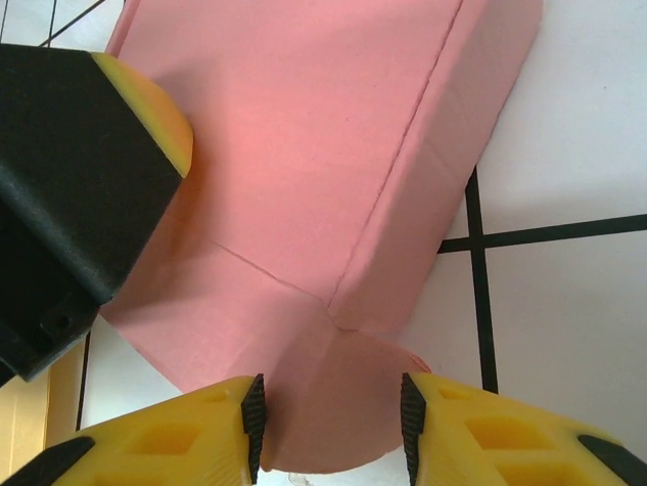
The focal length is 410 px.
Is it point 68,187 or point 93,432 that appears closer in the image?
point 93,432

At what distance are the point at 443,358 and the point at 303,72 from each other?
0.088 metres

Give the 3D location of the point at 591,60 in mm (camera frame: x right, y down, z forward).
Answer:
(74, -50, 110)

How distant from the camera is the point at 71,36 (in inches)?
11.59

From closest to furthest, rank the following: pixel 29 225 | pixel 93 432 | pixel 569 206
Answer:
pixel 93 432, pixel 29 225, pixel 569 206

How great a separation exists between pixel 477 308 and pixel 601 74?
0.072 m

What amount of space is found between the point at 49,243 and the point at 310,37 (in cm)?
8.0

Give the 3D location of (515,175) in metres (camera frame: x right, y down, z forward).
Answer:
(0.055, -0.019, 0.115)

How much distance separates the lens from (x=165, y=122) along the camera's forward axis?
0.108 meters

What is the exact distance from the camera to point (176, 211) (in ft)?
0.403

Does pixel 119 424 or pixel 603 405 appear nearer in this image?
pixel 119 424

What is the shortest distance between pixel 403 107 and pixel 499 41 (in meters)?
0.035

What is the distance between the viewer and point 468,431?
0.064 meters

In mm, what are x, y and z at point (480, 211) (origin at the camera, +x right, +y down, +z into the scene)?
(46, -9, 119)

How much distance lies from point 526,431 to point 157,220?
0.091m

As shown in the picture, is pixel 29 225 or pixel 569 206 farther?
pixel 569 206

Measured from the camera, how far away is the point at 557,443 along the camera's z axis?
0.060 metres

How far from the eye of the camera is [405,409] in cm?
9.0

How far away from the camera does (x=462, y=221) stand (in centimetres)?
12.1

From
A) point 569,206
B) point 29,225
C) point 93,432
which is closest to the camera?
point 93,432

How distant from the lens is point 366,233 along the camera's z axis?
9.1 centimetres

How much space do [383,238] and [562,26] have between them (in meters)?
0.086

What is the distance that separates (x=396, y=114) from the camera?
9.1 cm
